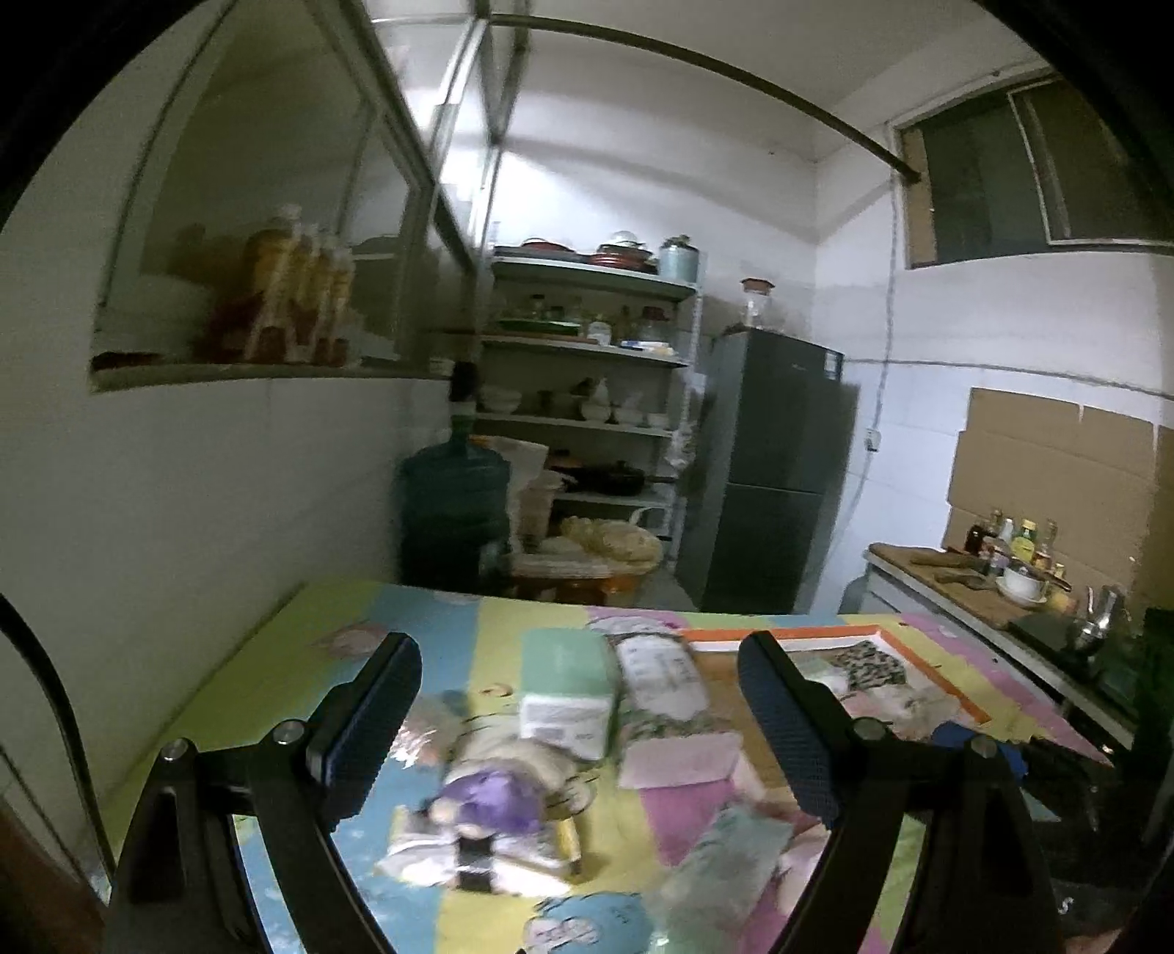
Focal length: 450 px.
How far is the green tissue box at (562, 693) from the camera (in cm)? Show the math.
Actual size ≈ 6.5 cm
Opposite edges: (519, 691), (617, 697)
Apparent size = √((617 - 519)² + (697 - 691)²) = 98 px
Depth = focal length · actual size / apparent size = 450 · 6.5 / 98 = 29.8 cm
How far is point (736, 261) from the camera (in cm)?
216.4
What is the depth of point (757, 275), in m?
2.195
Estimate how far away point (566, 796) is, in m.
0.259
